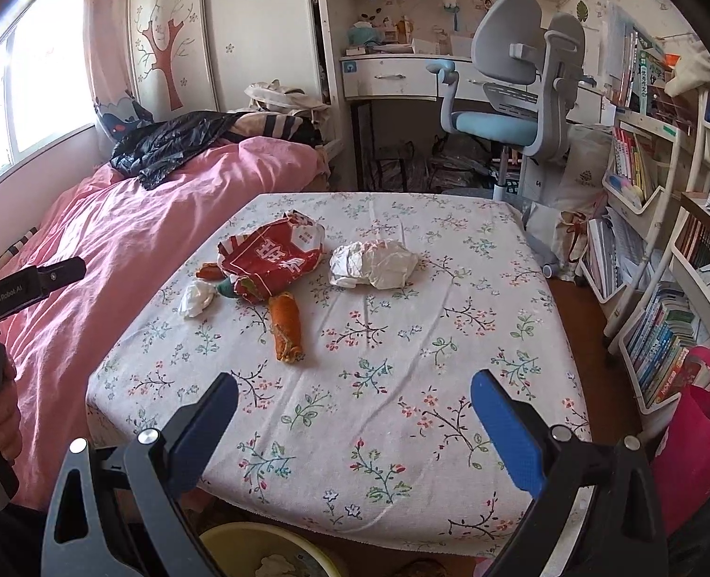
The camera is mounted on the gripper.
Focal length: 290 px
Question: From where this photo was taken, how far away is the floral-clothed counter at <401, 356>?
1) 400 mm
2) 240 mm
Answer: 2) 240 mm

Question: I'd like the distance from the camera to the orange wrapper at <286, 330>.
1) 119 mm
2) 175 mm
3) 256 mm
Answer: 3) 256 mm

Question: how far away is the spot at <275, 446> from the camera in this shot
1) 862 mm
2) 83 mm
3) 182 mm
4) 396 mm
Answer: 3) 182 mm

Question: Distance, the spot at <162, 396> to the red snack bag at <270, 257>?
1) 195 mm
2) 322 mm
3) 876 mm
4) 531 mm
Answer: 1) 195 mm

Question: What's the z-distance of the red snack bag at <270, 257> from the camera?
1) 326 mm
2) 1181 mm
3) 621 mm
Answer: 1) 326 mm

Question: Depth of the spot at <282, 52> from the viewer?
1) 1489 mm
2) 956 mm
Answer: 2) 956 mm

